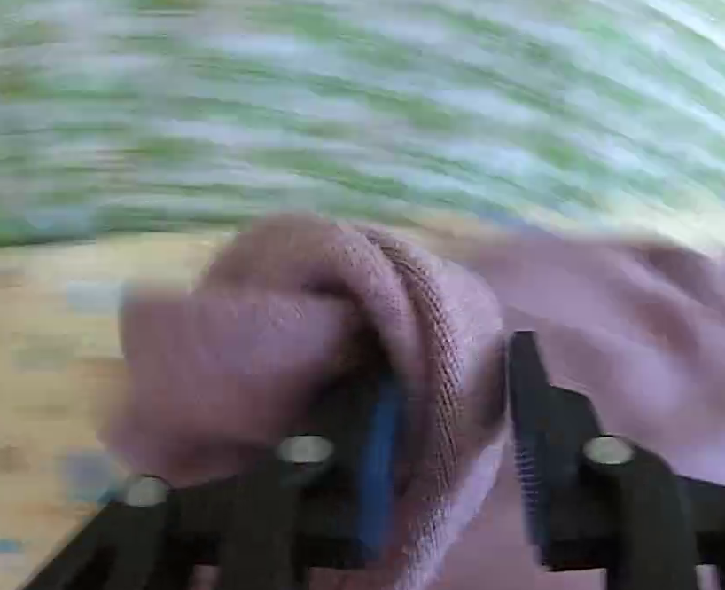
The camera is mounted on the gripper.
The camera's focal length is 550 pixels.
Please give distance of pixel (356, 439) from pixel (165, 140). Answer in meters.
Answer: Roughly 0.291m in a straight line.
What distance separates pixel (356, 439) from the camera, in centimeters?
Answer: Roughly 8.3cm from the viewpoint.
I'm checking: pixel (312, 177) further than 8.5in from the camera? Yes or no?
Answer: Yes
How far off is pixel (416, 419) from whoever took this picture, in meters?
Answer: It's 0.098m away.
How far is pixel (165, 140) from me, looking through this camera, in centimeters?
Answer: I'd say 31.9cm.
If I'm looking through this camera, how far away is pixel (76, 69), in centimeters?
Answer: Roughly 26.8cm from the viewpoint.
